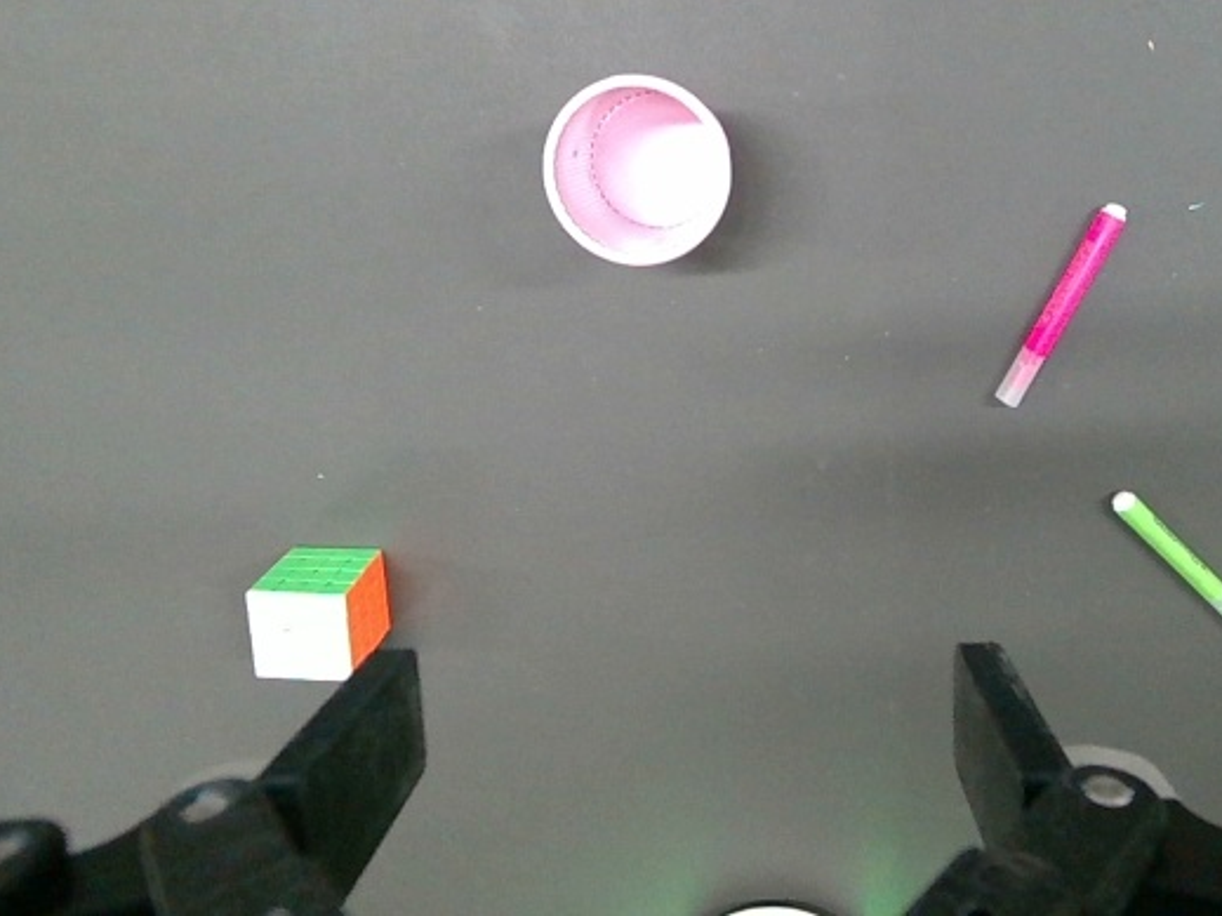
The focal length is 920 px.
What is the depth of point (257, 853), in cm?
9.4
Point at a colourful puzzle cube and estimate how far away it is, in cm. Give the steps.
Position in the image: (321, 611)
Edges: (248, 614), (392, 614)
Size in pixels = 392 - 248 = 144 px
True size ≈ 8.5 cm
Depth = focal length * true size / size in pixels = 920 * 8.5 / 144 = 54.3 cm
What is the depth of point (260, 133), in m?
0.53
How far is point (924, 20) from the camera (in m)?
0.51
